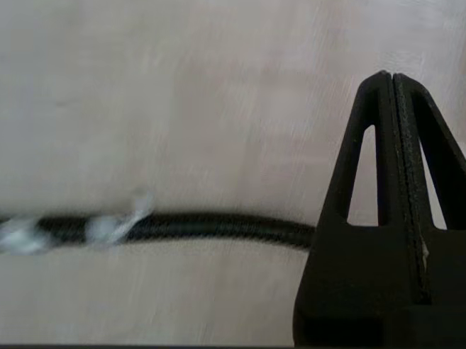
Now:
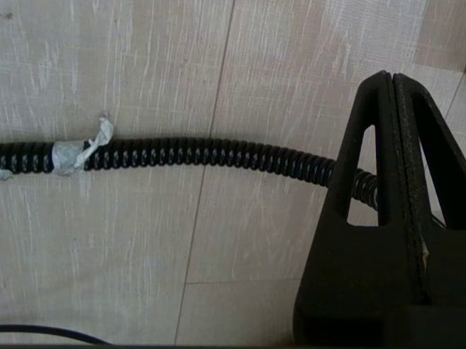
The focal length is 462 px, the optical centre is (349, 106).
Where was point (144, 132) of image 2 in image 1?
[176, 207]
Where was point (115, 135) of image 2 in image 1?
[151, 210]
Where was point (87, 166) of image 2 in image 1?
[122, 241]
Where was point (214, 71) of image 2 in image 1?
[244, 151]
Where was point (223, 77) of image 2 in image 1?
[252, 157]
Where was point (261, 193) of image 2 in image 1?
[281, 266]
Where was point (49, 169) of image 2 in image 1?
[86, 244]
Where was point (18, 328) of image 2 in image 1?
out of view
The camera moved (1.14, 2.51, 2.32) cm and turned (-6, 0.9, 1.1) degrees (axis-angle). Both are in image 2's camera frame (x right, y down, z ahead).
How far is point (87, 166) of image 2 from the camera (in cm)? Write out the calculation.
Match in image 1: (122, 241)
Lens distortion: small
Without the rotation = (122, 241) rotated by (6, -0.9, -1.1) degrees = (121, 195)
Shift in x = 121 - 87 = 34 px
Pixels from centre = 121 - 349 = -228 px
Depth = (focal length * move right - pixels from centre * move ahead) / shift = (462 * 1.14 - (-228) * 2.32) / 34 = (526.68 - (-528.96)) / 34 = 1055.64 / 34 = 31.0 cm
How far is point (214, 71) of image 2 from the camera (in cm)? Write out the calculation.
Match in image 1: (244, 151)
Lens distortion: small
Without the rotation = (244, 151) rotated by (6, -0.9, -1.1) degrees = (237, 105)
Shift in y = 105 - 71 = 34 px
Pixels from centre = 105 - 106 = -1 px
Depth = (focal length * move down - pixels from centre * move ahead) / shift = (462 * 2.51 - (-1) * 2.32) / 34 = (1159.62 - (-2.32)) / 34 = 1161.94 / 34 = 34.2 cm
